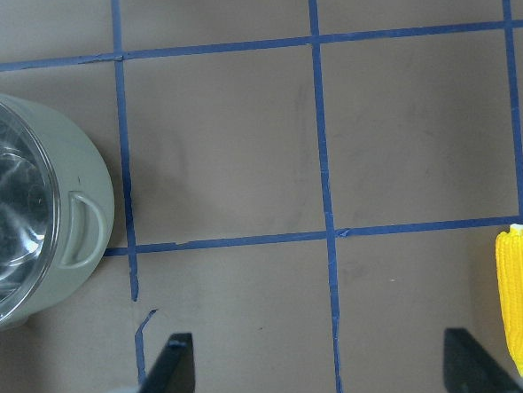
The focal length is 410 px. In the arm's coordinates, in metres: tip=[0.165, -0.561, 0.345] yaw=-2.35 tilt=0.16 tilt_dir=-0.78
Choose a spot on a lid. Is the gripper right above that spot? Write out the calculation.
Lid: at (28, 185)
Going straight down, the gripper lands at: (298, 254)
Offset right in the picture ≈ -0.291 m
Offset up in the picture ≈ 0.085 m
Picture right, in the arm's axes = (cos(yaw), sin(yaw)) = (cos(-2.35), sin(-2.35)) = (-0.703, -0.711)
Picture up, in the arm's axes = (-sin(yaw), cos(yaw)) = (0.711, -0.703)
Move = offset right × picture right + offset up × picture up = -0.291 × (-0.703, -0.711) + 0.085 × (0.711, -0.703) = (0.265, 0.147) m
Goal = tip + move = (0.165, -0.561) + (0.265, 0.147) = (0.430, -0.414) m
Length of the move = √(0.265² + 0.147²) = 0.303 m
Lined up (within 0.02 m)? 0.303 ≥ 0.02, so no
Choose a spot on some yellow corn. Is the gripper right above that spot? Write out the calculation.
Yellow corn: at (520, 250)
Going straight down, the gripper lands at: (298, 254)
Offset right in the picture ≈ 0.249 m
Offset up in the picture ≈ 0.003 m
Picture right, in the arm's axes = (cos(yaw), sin(yaw)) = (cos(-2.35), sin(-2.35)) = (-0.703, -0.711)
Picture up, in the arm's axes = (-sin(yaw), cos(yaw)) = (0.711, -0.703)
Move = offset right × picture right + offset up × picture up = 0.249 × (-0.703, -0.711) + 0.003 × (0.711, -0.703) = (-0.173, -0.179) m
Goal = tip + move = (0.165, -0.561) + (-0.173, -0.179) = (-0.008, -0.740) m
Length of the move = √((-0.173)² + (-0.179)²) = 0.249 m
Lined up (within 0.02 m)? 0.249 ≥ 0.02, so no
